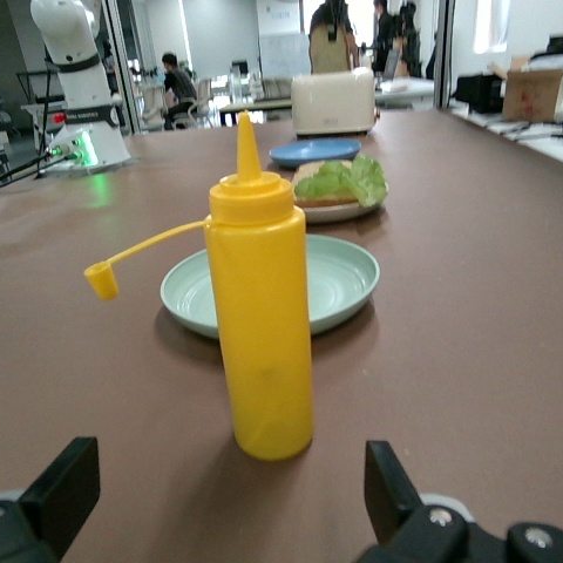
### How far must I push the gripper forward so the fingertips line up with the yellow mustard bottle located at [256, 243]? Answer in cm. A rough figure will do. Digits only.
5

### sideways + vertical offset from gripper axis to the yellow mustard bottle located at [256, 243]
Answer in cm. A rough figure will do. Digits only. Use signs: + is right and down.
1, -7

